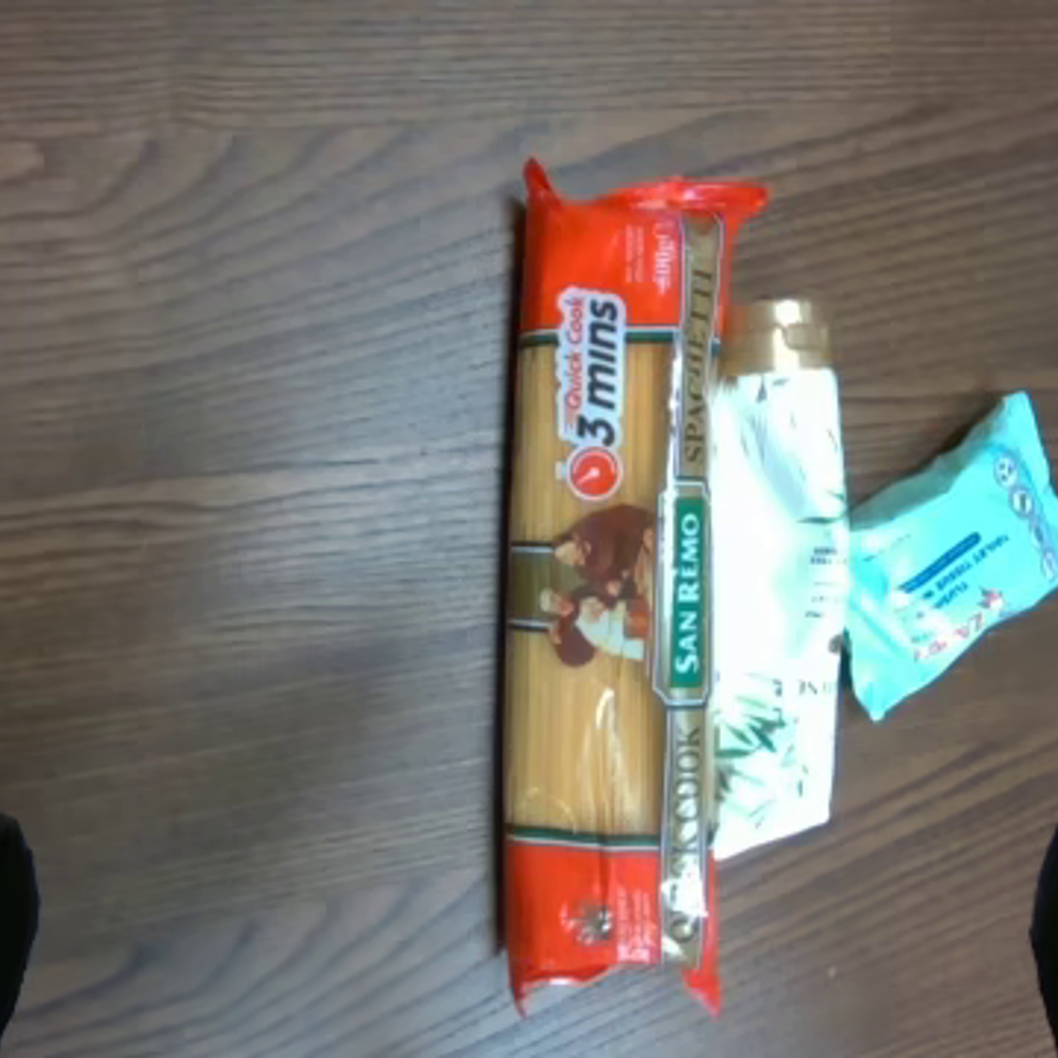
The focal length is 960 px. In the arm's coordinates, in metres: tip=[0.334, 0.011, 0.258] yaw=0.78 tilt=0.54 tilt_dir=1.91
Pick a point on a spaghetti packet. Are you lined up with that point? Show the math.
Spaghetti packet: at (609, 880)
Spot straight below the gripper: (337, 637)
Offset right in the picture ≈ 0.093 m
Offset up in the picture ≈ -0.084 m
Picture right, in the arm's axes = (cos(yaw), sin(yaw)) = (cos(0.78), sin(0.78)) = (0.711, 0.703)
Picture up, in the arm's axes = (-sin(yaw), cos(yaw)) = (-0.703, 0.711)
Move = offset right · picture right + offset up · picture up = 0.093 · (0.711, 0.703) + (-0.084) · (-0.703, 0.711) = (0.125, 0.006) m
New position = tip + move = (0.334, 0.011) + (0.125, 0.006) = (0.459, 0.017) m
Length of the move = √(0.125² + 0.006²) = 0.125 m
Lined up (within 0.02 m)? 0.125 ≥ 0.02, so no
